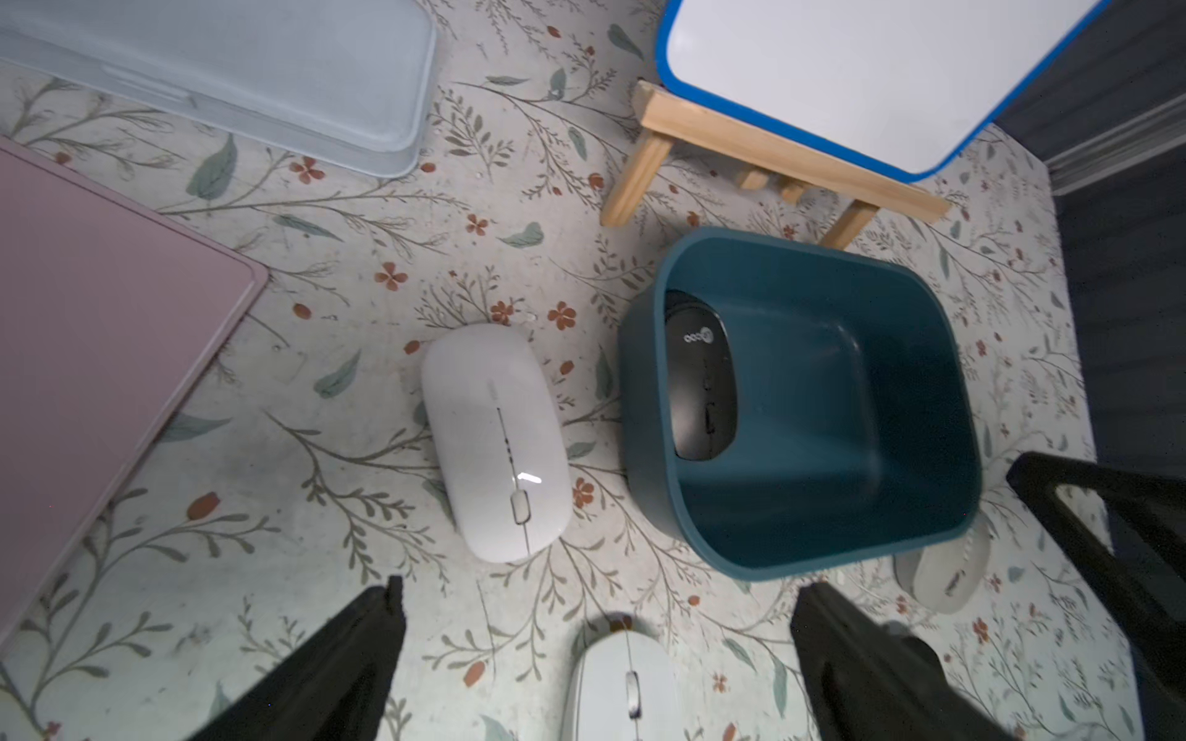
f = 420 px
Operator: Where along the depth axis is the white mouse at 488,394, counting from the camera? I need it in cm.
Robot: 19.0 cm.
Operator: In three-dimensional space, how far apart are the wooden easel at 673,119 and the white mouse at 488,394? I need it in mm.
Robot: 149 mm.
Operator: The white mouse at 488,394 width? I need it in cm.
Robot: 5.6 cm.
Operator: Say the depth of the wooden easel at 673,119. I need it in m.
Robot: 0.197 m.
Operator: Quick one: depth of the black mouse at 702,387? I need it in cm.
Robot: 23.9 cm.
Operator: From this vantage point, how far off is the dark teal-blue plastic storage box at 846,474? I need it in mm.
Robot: 308 mm.
